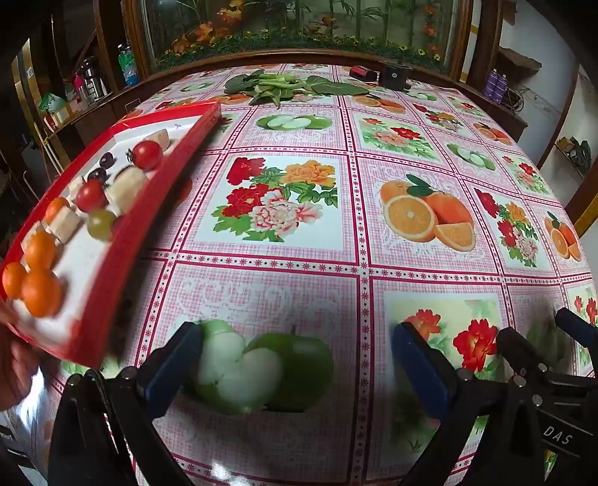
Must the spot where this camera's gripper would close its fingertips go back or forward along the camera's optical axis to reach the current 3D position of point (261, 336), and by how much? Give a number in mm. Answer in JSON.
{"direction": "back", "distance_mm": 19}

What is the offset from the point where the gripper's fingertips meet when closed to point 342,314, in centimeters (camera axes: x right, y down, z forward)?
(2.5, -0.5, -1.3)

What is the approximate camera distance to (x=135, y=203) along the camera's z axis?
114mm

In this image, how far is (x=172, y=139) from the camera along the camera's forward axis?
22.3cm

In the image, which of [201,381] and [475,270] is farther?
[475,270]

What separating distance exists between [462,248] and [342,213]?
3.83 inches

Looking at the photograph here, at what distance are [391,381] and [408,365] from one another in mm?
18

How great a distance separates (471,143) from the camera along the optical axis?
24.0 cm

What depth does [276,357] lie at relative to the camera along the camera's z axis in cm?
10.6

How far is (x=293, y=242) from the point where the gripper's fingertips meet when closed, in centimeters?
4.5

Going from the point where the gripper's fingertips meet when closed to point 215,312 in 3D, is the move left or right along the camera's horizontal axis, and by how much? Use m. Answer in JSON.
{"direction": "left", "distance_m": 0.044}

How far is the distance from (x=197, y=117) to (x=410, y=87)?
422mm

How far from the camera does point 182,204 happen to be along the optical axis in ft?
0.535

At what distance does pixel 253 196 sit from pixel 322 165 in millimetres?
66

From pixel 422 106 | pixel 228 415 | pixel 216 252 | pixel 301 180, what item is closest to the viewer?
pixel 228 415

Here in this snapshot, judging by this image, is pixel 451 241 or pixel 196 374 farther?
pixel 451 241

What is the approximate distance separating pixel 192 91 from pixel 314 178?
40.7 centimetres

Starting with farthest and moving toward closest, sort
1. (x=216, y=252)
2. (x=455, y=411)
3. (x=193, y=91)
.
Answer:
(x=193, y=91), (x=216, y=252), (x=455, y=411)

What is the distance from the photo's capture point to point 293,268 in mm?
132

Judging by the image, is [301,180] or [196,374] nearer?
[196,374]

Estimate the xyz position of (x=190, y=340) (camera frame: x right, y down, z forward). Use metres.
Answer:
(-0.048, 0.038, 0.092)

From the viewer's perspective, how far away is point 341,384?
9.8 centimetres

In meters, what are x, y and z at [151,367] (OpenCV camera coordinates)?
(-0.053, 0.040, 0.064)

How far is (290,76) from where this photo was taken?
28.8 centimetres

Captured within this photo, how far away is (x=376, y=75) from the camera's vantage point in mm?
364

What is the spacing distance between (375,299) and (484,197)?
183 mm

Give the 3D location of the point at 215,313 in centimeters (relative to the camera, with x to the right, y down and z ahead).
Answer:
(-4.4, 3.1, 11.8)
